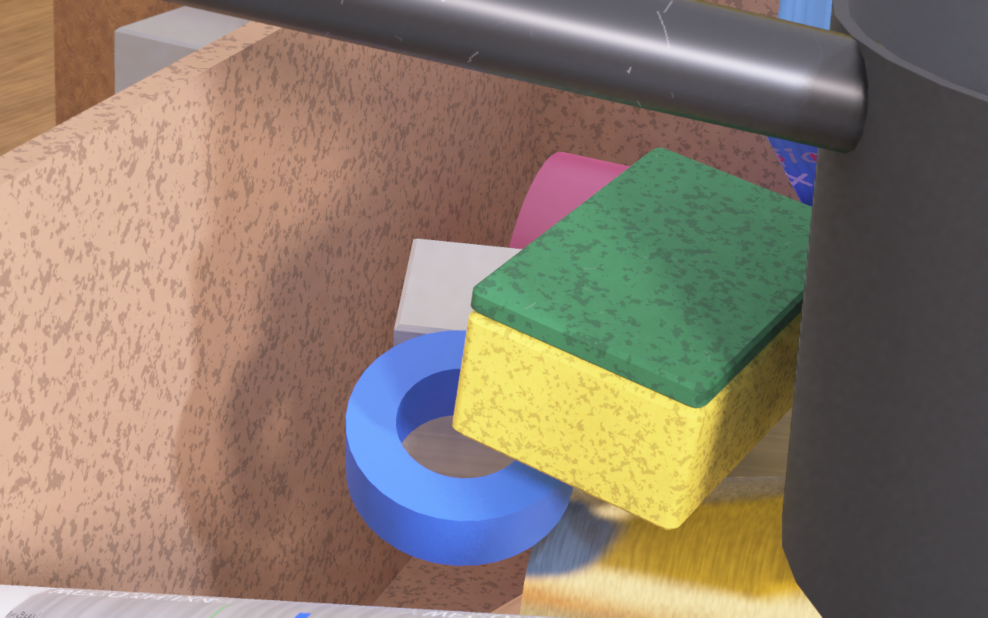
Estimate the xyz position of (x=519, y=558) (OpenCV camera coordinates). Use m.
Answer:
(0.009, 0.086, 0.798)

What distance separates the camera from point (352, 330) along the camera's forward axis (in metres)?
0.70

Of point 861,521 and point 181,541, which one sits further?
point 181,541

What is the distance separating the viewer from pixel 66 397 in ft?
1.74

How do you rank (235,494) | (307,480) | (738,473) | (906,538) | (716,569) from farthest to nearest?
(307,480)
(235,494)
(738,473)
(716,569)
(906,538)

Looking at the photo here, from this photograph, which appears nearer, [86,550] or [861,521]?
[861,521]

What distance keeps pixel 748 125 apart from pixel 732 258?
9.8 centimetres

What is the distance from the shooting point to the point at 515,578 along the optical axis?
0.78 metres

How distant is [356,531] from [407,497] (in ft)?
0.69

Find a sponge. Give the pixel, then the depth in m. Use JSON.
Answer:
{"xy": [642, 337], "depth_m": 0.490}

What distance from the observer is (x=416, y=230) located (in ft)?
2.42

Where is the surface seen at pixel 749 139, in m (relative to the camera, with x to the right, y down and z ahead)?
(0.091, -0.060, 0.817)

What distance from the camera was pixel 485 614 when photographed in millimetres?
403

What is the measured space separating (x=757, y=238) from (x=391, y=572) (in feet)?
0.93

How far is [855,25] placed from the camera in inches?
17.38

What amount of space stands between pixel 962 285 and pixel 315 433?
1.031ft

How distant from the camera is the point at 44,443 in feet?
1.72

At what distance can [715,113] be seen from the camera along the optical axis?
426mm
